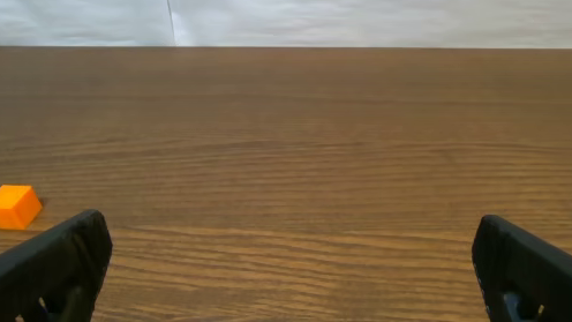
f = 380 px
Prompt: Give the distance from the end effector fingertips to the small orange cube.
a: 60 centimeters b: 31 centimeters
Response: b

